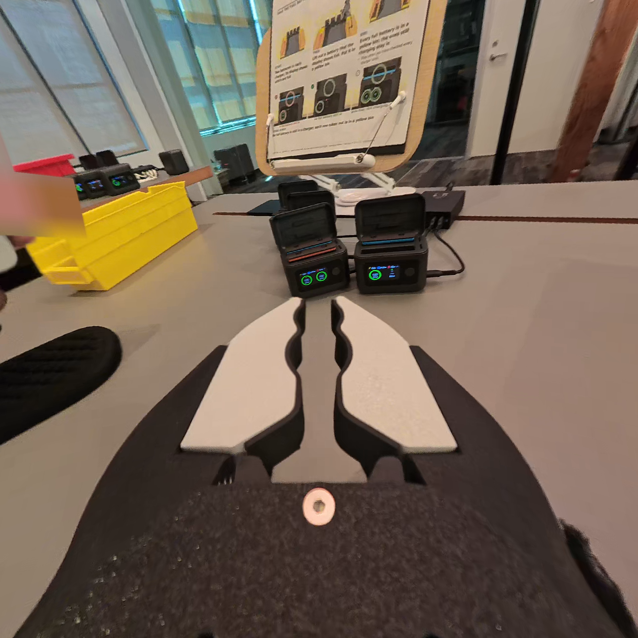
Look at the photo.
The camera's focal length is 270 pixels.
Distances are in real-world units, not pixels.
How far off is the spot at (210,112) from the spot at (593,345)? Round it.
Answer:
Around 222 inches
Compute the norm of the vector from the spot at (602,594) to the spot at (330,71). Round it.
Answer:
Around 24 inches
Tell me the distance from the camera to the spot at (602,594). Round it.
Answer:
Around 4 inches
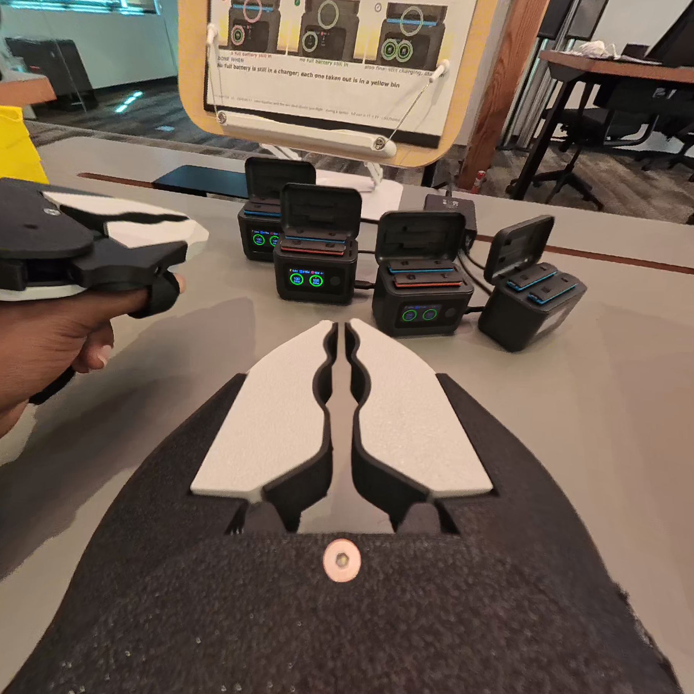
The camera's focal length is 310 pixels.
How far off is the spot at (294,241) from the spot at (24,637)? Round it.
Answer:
Around 11 inches
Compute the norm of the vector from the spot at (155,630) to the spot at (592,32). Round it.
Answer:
Around 180 inches
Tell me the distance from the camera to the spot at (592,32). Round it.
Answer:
Around 110 inches
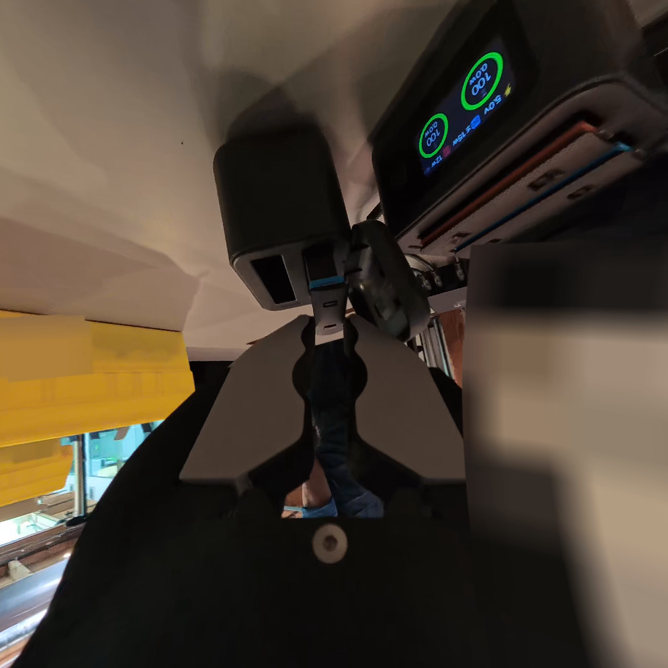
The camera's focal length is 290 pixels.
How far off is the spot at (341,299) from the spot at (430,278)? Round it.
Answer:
Around 8 inches
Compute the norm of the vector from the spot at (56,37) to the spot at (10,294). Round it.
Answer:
Around 8 inches
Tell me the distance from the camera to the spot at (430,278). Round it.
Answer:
Around 12 inches
